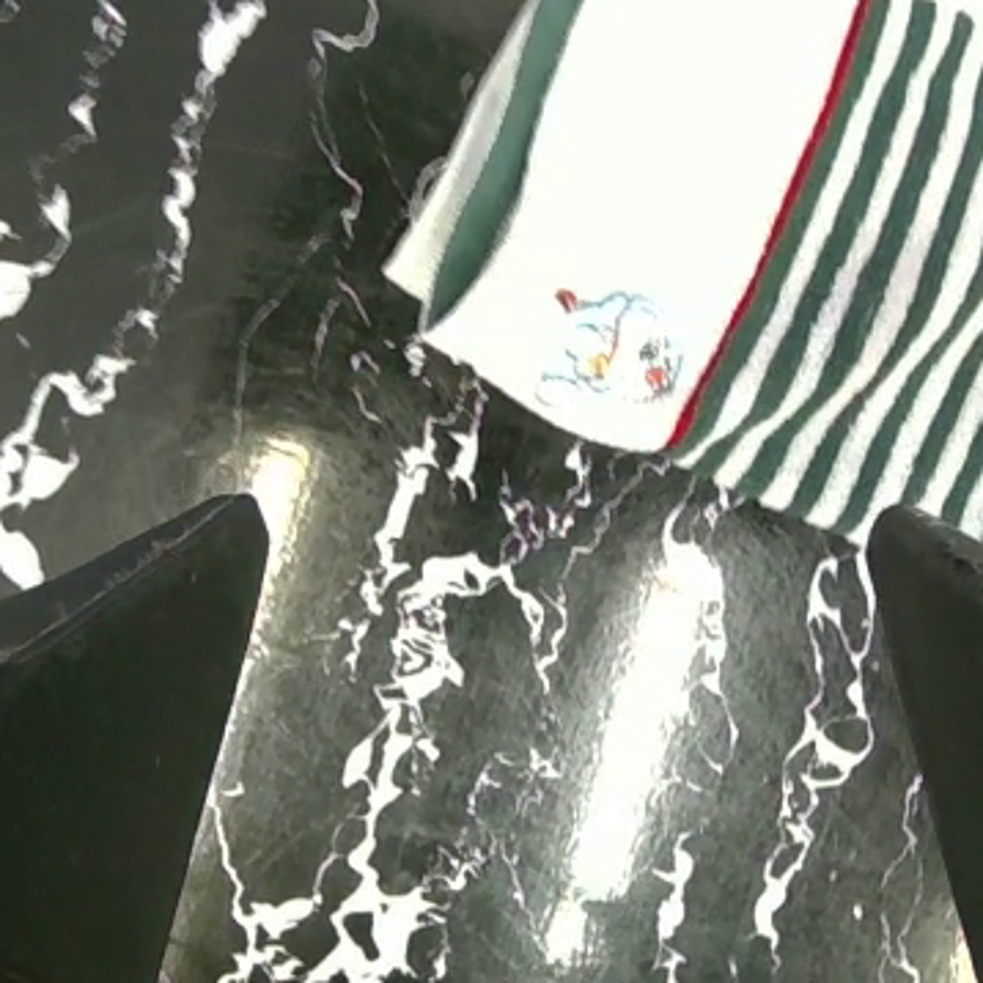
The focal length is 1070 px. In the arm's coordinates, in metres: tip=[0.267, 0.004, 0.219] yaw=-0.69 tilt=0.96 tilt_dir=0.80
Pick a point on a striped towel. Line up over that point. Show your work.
Striped towel: pixel (781, 215)
Spot straight below the gripper: (499, 512)
Error right in the image ~ 0.090 m
Error up in the image ~ 0.099 m
Image right, in the arm's axes = (cos(yaw), sin(yaw)) = (cos(-0.69), sin(-0.69)) = (0.771, -0.637)
Image up, in the arm's axes = (-sin(yaw), cos(yaw)) = (0.637, 0.771)
Move = error right * image right + error up * image up = 0.090 * (0.771, -0.637) + 0.099 * (0.637, 0.771) = (0.132, 0.019) m
Target = tip + move = (0.267, 0.004) + (0.132, 0.019) = (0.399, 0.023) m
Distance to move = sqrt(0.132**2 + 0.019**2) = 0.133 m
Lined up to begin with (within 0.02 m)? 0.133 >= 0.02, so no
